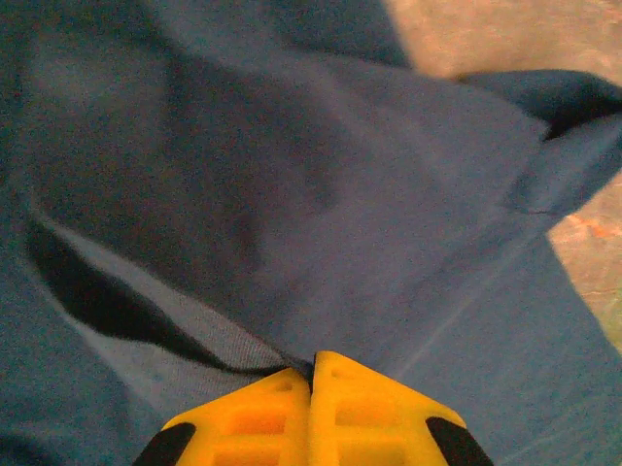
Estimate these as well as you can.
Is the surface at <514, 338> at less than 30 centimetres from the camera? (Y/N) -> Y.
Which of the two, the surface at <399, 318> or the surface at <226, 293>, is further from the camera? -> The surface at <399, 318>.
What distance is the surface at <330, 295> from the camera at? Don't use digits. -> Seventeen centimetres.
